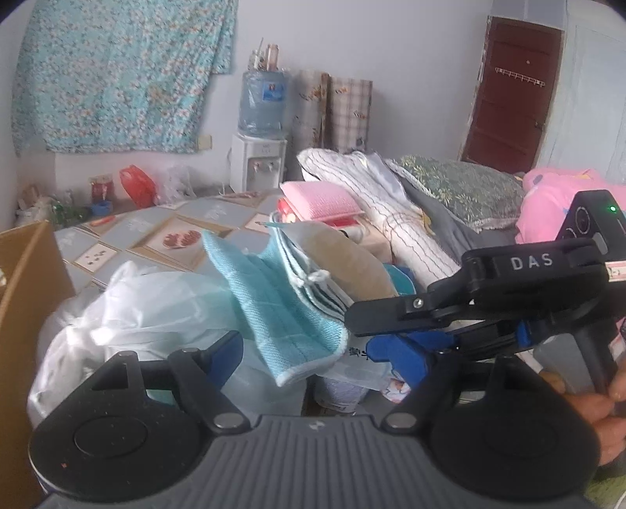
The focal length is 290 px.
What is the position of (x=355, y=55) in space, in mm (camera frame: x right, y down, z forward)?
(230, -1322, 1460)

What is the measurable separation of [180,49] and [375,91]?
1234mm

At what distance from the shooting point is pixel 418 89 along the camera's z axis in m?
1.761

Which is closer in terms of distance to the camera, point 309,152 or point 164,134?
point 309,152

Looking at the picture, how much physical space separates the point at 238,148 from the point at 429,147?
152.9 centimetres

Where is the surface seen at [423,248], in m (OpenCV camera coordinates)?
(0.143, -0.026, 0.379)

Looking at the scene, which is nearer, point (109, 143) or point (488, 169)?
point (488, 169)

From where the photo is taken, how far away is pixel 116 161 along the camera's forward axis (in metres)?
1.296

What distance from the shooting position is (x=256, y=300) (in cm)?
17.9

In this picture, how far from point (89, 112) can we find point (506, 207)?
1.887m

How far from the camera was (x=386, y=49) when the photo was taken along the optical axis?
1497 mm

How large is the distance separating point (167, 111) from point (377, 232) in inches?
60.01

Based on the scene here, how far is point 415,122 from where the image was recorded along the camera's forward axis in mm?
1930

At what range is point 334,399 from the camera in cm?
21.8

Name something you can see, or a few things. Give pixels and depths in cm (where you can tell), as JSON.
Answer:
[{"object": "teal towel", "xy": [282, 309]}, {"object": "white plastic bag", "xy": [149, 309], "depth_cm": 15.1}]

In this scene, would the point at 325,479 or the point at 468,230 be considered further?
the point at 468,230

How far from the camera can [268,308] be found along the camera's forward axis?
18.0 centimetres

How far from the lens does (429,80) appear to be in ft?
5.747
